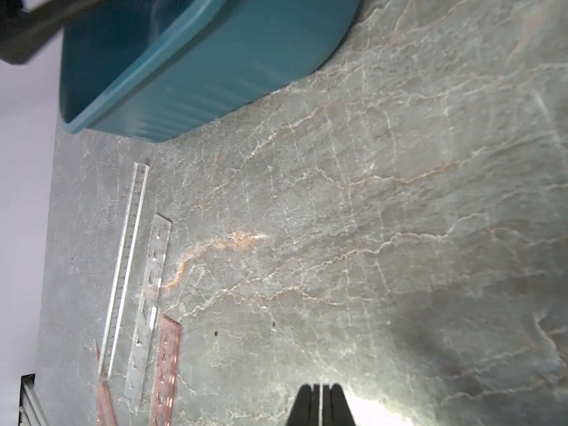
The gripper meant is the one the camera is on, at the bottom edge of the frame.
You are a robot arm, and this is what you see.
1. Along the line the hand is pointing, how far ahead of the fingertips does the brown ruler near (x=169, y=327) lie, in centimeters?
11.3cm
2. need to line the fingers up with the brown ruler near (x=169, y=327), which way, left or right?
left
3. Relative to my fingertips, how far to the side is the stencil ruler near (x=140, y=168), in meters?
0.172m left
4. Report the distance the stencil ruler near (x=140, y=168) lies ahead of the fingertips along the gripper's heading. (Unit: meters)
0.217m
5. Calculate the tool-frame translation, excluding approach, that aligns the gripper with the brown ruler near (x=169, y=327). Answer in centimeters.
11.6cm left; 7.2cm down
